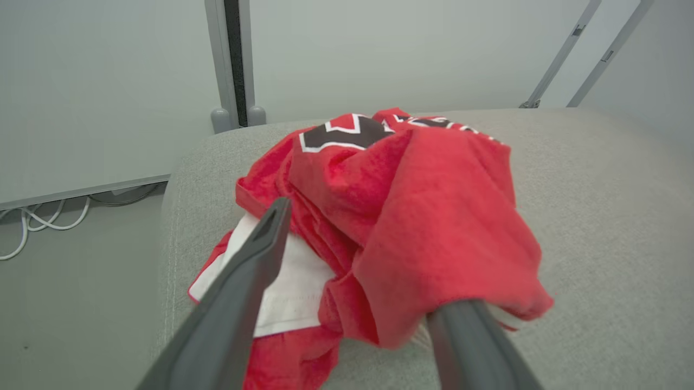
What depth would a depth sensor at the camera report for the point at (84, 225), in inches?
~23.9in
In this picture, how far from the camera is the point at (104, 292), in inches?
~20.2in
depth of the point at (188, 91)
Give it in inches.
~20.5in
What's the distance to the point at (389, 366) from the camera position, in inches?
~6.8in
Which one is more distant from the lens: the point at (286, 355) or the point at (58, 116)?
The point at (58, 116)
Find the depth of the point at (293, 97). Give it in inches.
~24.6in
